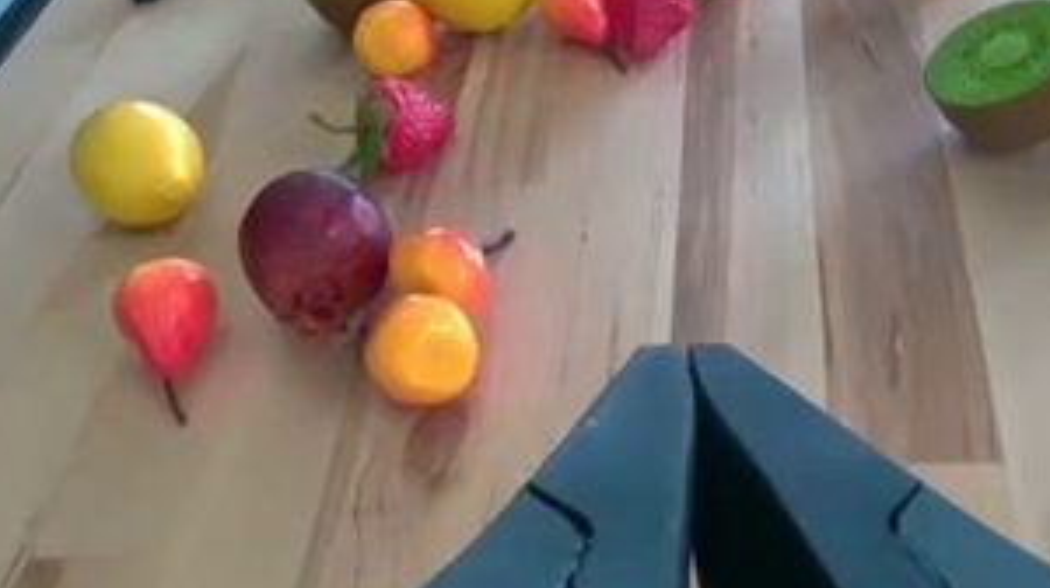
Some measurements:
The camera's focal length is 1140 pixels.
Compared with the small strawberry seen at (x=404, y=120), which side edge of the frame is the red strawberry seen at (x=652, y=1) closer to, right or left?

Right.

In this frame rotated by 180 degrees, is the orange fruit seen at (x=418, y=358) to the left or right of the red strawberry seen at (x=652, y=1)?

Right.

